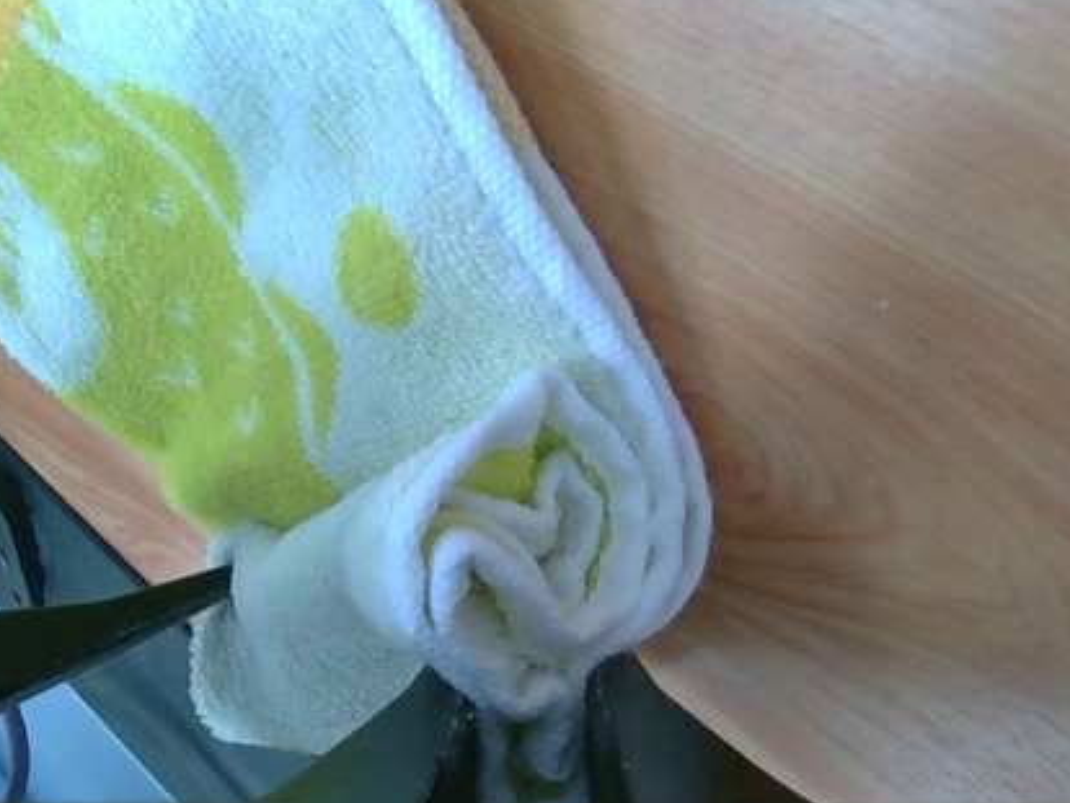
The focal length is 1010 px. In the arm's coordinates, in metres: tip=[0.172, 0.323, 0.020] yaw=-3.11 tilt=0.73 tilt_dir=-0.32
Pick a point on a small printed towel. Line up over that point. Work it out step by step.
Small printed towel: at (200, 130)
Spot straight below the gripper: (573, 607)
Offset right in the image ~ -0.050 m
Offset up in the image ~ 0.067 m
Image right, in the arm's axes = (cos(yaw), sin(yaw)) = (cos(-3.11), sin(-3.11)) = (-1.000, -0.032)
Image up, in the arm's axes = (-sin(yaw), cos(yaw)) = (0.032, -1.000)
Move = offset right * image right + offset up * image up = -0.050 * (-1.000, -0.032) + 0.067 * (0.032, -1.000) = (0.052, -0.065) m
Target = tip + move = (0.172, 0.323) + (0.052, -0.065) = (0.224, 0.258) m
Length of the move = sqrt(0.052**2 + (-0.065)**2) = 0.083 m
Already lined up (within 0.02 m)? 0.083 >= 0.02, so no
